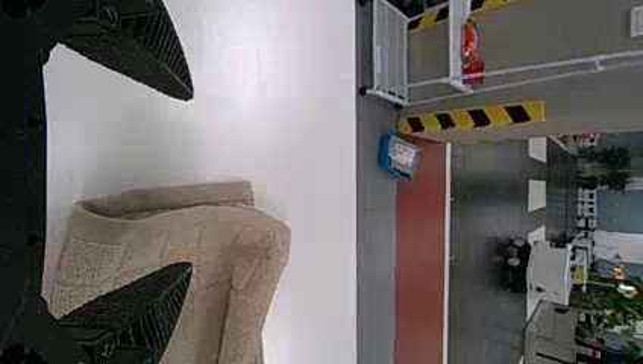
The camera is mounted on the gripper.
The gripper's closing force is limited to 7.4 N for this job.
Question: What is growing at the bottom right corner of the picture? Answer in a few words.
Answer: Green leafy plants

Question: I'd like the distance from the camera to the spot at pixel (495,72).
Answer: 142.5 centimetres

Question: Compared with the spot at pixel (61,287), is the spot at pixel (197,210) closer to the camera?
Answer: no

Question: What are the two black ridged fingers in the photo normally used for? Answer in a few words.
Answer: Gripping and holding objects

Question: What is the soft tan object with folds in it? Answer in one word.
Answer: Towel

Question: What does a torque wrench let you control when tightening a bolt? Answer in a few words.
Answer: How much torque is applied

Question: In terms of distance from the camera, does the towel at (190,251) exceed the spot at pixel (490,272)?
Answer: no

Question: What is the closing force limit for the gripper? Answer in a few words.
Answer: 7.4 N

